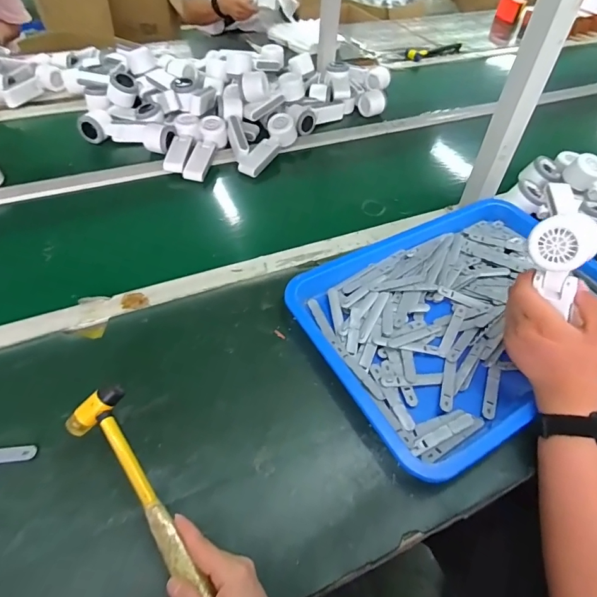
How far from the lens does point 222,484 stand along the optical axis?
453 millimetres

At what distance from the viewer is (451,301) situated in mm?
611

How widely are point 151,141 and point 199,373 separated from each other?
1.842 feet

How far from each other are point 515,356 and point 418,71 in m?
1.204

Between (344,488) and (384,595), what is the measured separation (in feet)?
2.492

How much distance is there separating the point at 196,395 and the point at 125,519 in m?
0.148

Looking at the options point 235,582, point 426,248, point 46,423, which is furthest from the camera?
point 426,248

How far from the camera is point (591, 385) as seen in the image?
1.391 ft

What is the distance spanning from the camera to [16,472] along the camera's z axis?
0.450 metres

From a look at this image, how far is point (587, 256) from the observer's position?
0.399 metres

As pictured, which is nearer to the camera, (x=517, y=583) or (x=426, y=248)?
(x=517, y=583)

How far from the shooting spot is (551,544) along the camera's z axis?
422mm

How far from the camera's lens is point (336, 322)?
578mm

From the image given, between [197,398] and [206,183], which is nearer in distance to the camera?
[197,398]

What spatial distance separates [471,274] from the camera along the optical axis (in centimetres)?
64.1

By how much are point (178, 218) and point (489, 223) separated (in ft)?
2.040

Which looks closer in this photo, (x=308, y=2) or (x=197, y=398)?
(x=197, y=398)

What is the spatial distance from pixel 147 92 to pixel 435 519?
40.12 inches

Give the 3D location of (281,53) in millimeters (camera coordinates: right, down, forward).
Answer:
(-45, -654, 1057)

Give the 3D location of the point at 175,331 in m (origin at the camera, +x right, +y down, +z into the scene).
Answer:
(-0.174, 0.045, 0.568)

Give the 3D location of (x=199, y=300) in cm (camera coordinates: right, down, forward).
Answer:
(-14.9, 0.2, 60.4)

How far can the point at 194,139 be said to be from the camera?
0.860m

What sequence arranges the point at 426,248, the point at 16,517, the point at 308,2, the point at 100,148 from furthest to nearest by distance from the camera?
the point at 308,2 → the point at 100,148 → the point at 426,248 → the point at 16,517
